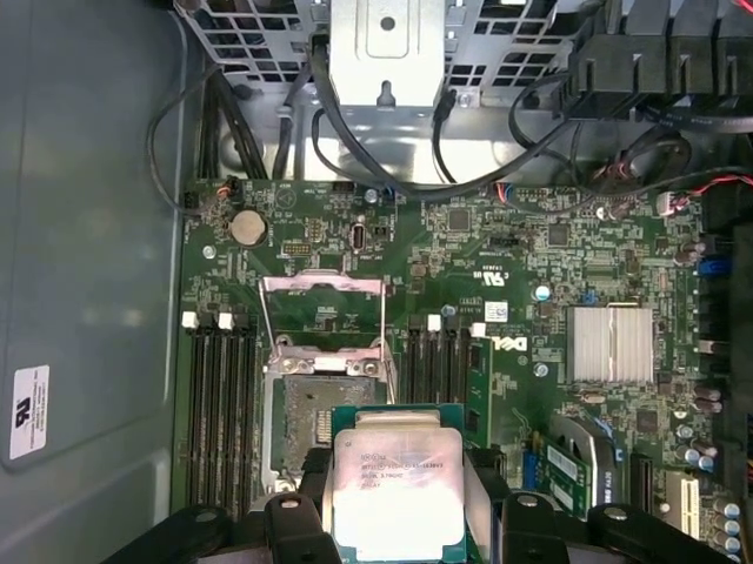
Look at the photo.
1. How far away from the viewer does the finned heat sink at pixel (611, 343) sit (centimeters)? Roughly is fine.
26 cm
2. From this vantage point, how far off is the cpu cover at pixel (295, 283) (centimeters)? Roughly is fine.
22 cm
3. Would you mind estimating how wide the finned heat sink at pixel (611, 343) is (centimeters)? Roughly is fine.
4 cm
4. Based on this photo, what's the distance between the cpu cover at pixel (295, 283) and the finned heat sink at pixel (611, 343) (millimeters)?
174 mm
